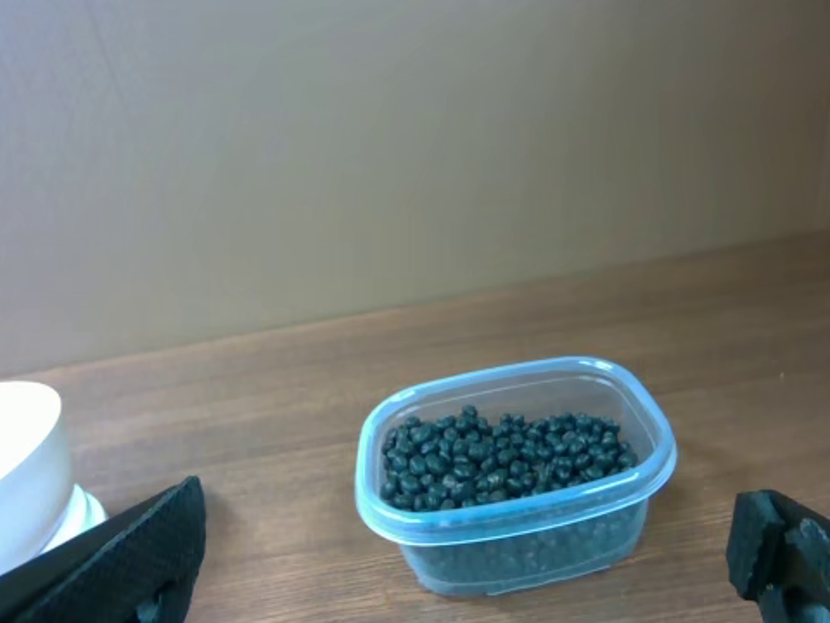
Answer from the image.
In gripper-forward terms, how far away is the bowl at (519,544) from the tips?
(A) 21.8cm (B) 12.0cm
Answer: (B) 12.0cm
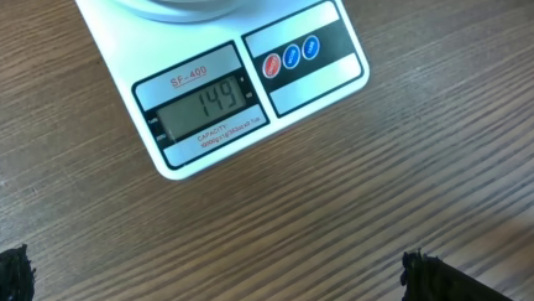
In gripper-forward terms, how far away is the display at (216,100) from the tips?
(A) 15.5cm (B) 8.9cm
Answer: (A) 15.5cm
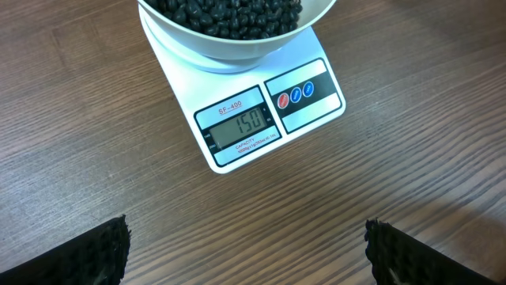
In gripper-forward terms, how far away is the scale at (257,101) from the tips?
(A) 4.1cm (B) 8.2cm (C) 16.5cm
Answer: (C) 16.5cm
